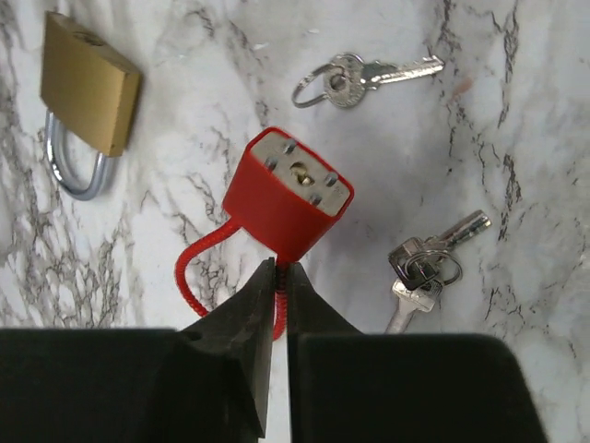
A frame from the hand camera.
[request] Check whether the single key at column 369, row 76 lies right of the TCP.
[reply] Yep.
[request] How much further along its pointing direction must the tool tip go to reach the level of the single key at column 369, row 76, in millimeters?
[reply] Approx. 49 millimeters.
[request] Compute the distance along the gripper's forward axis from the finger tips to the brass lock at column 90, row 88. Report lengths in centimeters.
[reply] Still 9.5 centimeters.
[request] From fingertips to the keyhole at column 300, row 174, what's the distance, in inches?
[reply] My estimate: 2.2 inches.
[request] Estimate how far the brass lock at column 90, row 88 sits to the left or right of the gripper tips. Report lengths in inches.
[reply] 4.0 inches left to line up with the brass lock at column 90, row 88.
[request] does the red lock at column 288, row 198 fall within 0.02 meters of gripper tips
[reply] Nope.
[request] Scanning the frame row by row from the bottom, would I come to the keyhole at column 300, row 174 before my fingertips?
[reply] Nope.
